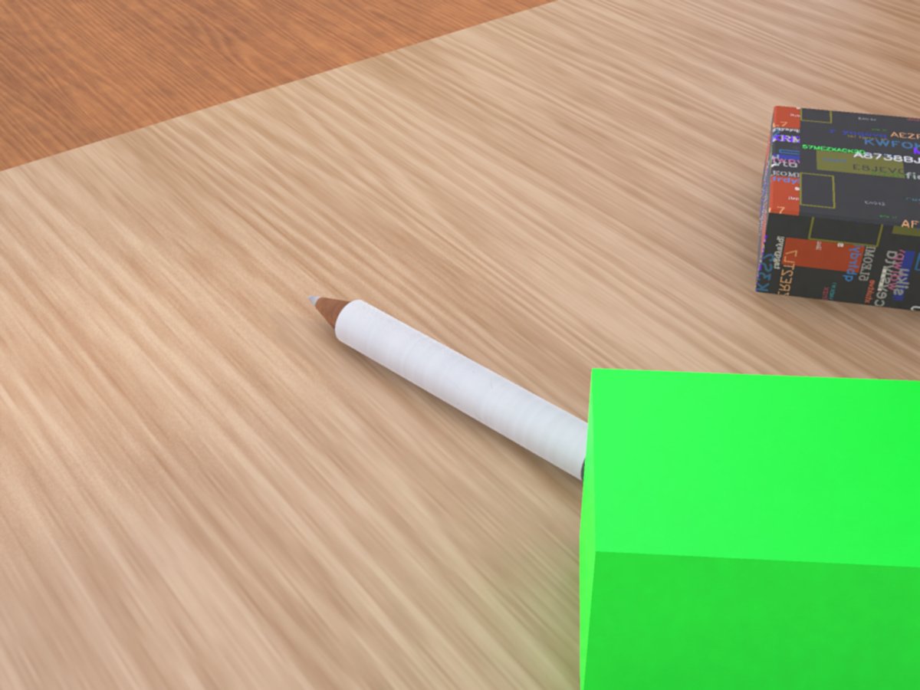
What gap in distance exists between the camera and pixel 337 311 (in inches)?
13.13

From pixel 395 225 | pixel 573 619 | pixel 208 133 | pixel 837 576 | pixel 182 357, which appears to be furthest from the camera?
pixel 208 133

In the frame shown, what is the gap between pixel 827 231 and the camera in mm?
338

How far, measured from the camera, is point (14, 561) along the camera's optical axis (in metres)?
0.274

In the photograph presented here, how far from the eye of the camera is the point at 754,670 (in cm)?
22.2

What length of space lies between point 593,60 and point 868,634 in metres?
0.331

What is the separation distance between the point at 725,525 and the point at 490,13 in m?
2.440

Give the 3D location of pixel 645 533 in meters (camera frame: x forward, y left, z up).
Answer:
(0.208, -0.033, -0.034)

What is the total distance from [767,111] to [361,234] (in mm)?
175

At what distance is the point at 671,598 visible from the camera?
0.211m

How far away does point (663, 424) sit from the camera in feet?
0.759

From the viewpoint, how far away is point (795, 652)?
0.714 ft

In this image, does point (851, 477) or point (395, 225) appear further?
point (395, 225)

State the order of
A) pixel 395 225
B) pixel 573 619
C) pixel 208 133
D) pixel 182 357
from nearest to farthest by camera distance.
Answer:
pixel 573 619
pixel 182 357
pixel 395 225
pixel 208 133

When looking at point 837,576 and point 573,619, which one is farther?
point 573,619

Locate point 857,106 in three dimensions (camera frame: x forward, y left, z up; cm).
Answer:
(45.6, -15.6, 9.4)

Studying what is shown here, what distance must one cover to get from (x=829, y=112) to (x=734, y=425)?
19.5 centimetres

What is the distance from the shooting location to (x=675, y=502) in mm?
214

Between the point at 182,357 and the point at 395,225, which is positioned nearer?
the point at 182,357

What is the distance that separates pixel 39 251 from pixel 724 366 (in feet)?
0.725

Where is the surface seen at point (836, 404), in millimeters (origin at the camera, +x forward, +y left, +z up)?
(235, -76, -12)

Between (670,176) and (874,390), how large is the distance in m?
0.189

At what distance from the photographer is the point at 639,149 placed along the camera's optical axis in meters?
0.431
